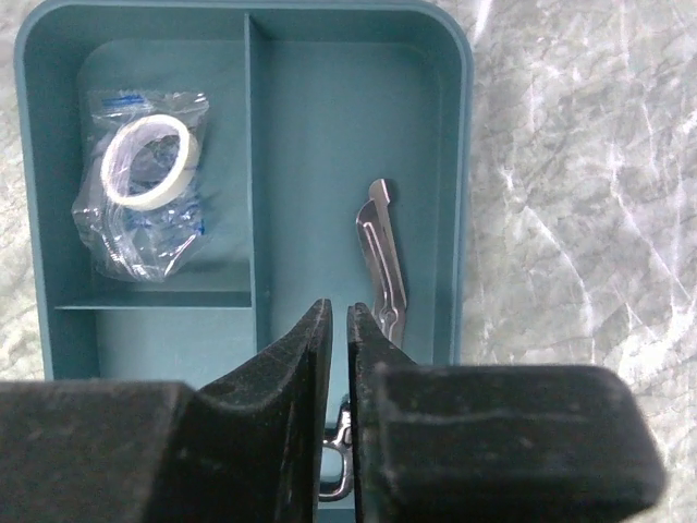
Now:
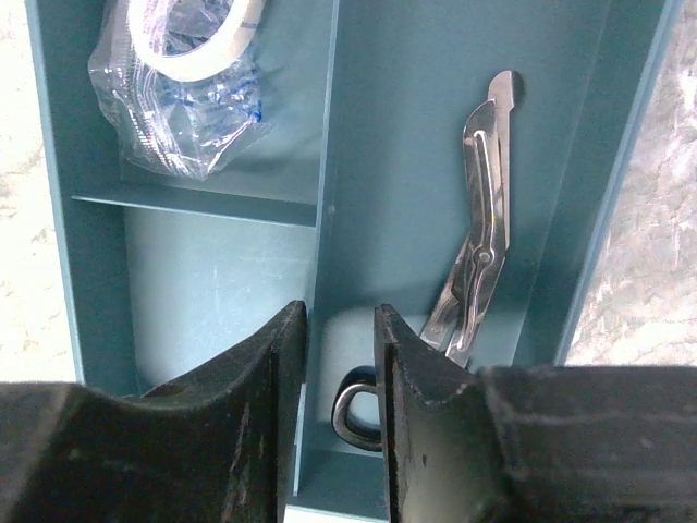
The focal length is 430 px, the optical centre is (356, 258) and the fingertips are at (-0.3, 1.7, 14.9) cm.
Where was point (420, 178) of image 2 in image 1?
[329, 261]
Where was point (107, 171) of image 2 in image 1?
[83, 286]
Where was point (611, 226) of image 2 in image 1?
[481, 278]
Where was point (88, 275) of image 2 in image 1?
[67, 372]
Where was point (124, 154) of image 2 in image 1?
[98, 269]
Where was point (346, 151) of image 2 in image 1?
[271, 248]
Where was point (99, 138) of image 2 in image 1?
[77, 262]
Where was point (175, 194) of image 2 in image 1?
[139, 296]
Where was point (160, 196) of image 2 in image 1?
[127, 299]
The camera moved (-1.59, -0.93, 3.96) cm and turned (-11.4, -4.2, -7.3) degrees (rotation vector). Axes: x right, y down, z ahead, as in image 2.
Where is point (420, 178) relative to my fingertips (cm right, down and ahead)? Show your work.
Match in image 1: (329, 261)
Lens distortion: small
Corrected for the turn = (329, 261) rotated by (11.4, 4.2, 7.3) degrees = (366, 173)
Parallax in x = 366 - 420 = -54 px
Pixels from centre = 366 - 356 = 10 px
Depth = (focal length * move right - pixels from centre * move ahead) / parallax = (430 * (-1.59) - 10 * 3.96) / (-54) = (-683.7 - 39.6) / (-54) = -723.3 / (-54) = 13.4 cm
Right of the camera = (x - centre x) * depth / focal length = (420 - 356) * 13.4 / 430 = 2.0 cm
Down from the camera = (y - centre y) * depth / focal length = (178 - 258) * 13.4 / 430 = -2.5 cm
From the fingertips = (right, down, depth) - fingertips = (2.0, -2.5, 13.4) - (-0.3, 1.7, 14.9) = (2.3, -4.2, -1.5) cm
Between the fingers? no
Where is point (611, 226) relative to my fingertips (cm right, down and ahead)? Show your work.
Match in image 1: (481, 278)
Lens distortion: small
Corrected for the turn = (481, 278) rotated by (11.4, 4.2, 7.3) degrees = (519, 210)
Parallax in x = 519 - 611 = -92 px
Pixels from centre = 519 - 356 = 163 px
Depth = (focal length * move right - pixels from centre * move ahead) / parallax = (430 * (-1.59) - 163 * 3.96) / (-92) = (-683.7 - 645.48) / (-92) = -1329.18 / (-92) = 14.4 cm
Right of the camera = (x - centre x) * depth / focal length = (611 - 356) * 14.4 / 430 = 8.5 cm
Down from the camera = (y - centre y) * depth / focal length = (226 - 258) * 14.4 / 430 = -1.1 cm
From the fingertips = (right, down, depth) - fingertips = (8.5, -1.1, 14.4) - (-0.3, 1.7, 14.9) = (8.8, -2.8, -0.5) cm
Between the fingers? no
